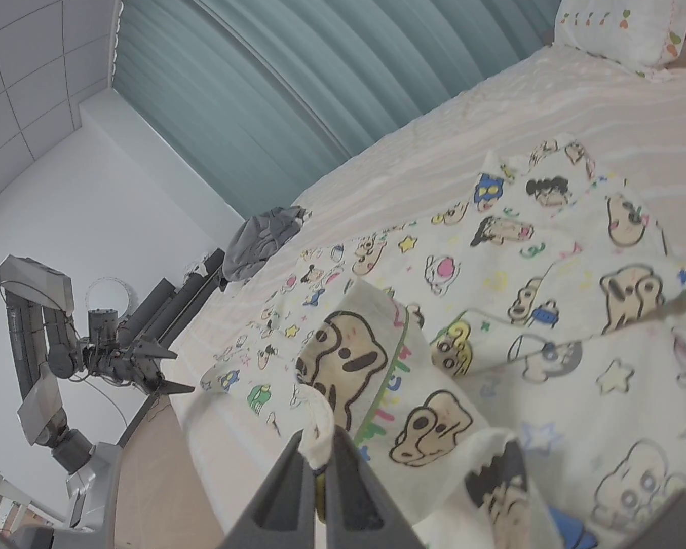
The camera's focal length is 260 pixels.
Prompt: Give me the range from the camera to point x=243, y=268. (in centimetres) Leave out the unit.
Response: 88.9

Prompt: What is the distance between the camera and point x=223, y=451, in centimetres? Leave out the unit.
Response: 27.0

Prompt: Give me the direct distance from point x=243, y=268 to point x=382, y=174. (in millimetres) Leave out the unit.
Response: 559

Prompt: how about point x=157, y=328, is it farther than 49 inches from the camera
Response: yes

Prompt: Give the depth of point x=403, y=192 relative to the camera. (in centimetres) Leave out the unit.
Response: 51.1

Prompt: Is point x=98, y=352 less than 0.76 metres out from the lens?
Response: yes

